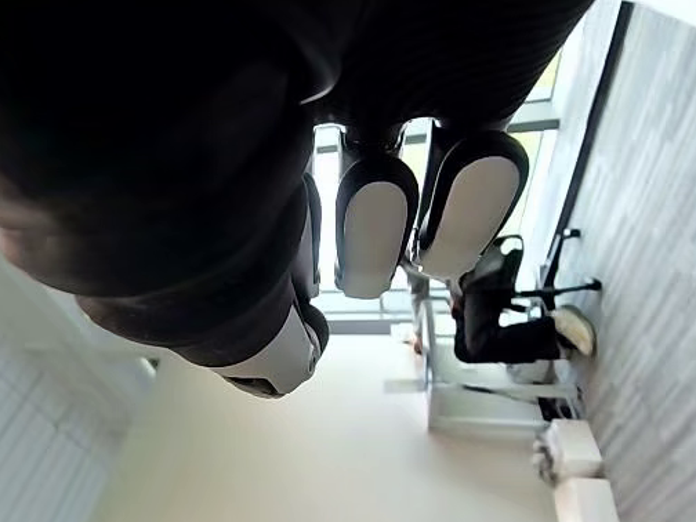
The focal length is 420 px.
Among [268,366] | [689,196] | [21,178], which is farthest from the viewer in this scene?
[689,196]

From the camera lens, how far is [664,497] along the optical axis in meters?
1.49

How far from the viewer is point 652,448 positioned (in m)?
1.57

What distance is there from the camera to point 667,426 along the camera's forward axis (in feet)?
4.82

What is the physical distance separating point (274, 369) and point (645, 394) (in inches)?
75.15

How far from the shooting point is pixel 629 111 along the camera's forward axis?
1558 millimetres

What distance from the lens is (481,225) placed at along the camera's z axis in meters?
0.12

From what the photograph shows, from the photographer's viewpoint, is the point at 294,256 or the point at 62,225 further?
the point at 294,256

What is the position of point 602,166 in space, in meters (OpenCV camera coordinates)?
(1.016, -0.379, 1.790)

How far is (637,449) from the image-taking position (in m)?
1.67

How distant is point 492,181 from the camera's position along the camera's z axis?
4.11 inches

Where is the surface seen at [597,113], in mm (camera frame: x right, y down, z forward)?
(997, -592, 1795)

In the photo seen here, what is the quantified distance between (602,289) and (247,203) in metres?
2.12

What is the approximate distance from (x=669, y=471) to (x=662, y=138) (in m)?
1.08

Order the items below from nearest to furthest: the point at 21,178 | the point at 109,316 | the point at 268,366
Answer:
the point at 21,178, the point at 109,316, the point at 268,366

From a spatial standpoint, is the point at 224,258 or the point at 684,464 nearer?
the point at 224,258

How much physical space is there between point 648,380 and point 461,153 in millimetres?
1855

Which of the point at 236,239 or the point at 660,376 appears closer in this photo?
the point at 236,239

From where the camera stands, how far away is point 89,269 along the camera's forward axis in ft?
0.18

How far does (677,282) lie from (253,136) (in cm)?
166.8

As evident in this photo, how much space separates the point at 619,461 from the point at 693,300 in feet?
2.94

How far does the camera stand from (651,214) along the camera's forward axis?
1.49 metres

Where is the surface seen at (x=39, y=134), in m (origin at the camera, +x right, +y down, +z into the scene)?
(-0.035, -0.014, 0.044)
